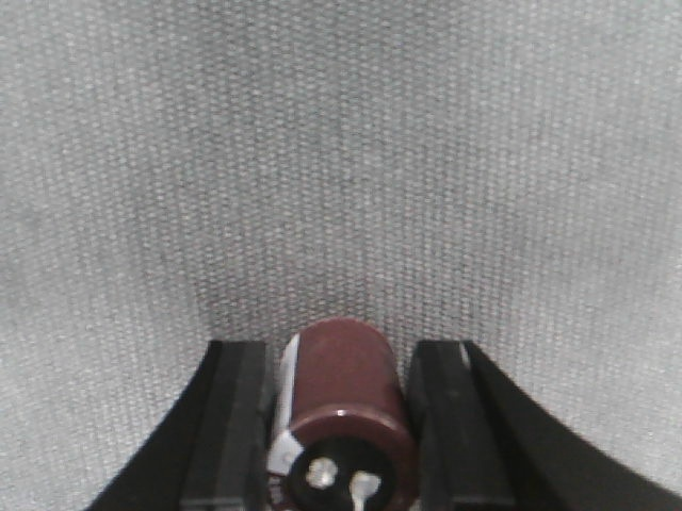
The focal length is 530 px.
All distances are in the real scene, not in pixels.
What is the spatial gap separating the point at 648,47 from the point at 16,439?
0.17 meters

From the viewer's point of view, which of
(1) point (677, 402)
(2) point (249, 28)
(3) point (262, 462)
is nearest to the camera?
(3) point (262, 462)

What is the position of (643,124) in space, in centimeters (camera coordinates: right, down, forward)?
(6.7, -2.5, 11.7)

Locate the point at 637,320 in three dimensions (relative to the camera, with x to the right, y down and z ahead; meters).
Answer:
(0.073, 0.020, 0.130)

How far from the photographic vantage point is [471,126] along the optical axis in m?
0.12

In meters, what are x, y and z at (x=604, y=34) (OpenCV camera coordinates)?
(0.056, -0.043, 0.112)

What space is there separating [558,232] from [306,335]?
2.49 inches

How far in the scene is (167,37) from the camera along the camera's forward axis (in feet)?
0.36

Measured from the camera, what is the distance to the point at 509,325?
5.09 inches

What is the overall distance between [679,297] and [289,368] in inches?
3.75

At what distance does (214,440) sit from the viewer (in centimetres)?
7.9

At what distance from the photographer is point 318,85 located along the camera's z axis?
0.372 ft

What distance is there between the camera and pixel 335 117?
0.12m

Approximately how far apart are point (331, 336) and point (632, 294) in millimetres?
74

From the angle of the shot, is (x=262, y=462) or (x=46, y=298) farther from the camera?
(x=46, y=298)

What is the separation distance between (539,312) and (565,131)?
43mm

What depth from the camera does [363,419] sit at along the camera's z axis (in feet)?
0.30

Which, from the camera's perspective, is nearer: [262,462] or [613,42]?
[262,462]

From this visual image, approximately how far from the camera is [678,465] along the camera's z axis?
5.57 inches

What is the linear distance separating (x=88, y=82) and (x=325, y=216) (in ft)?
0.19

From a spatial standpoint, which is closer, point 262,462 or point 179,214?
point 262,462

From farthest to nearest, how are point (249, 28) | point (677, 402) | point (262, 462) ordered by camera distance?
point (677, 402) > point (249, 28) > point (262, 462)

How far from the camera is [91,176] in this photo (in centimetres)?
11.7
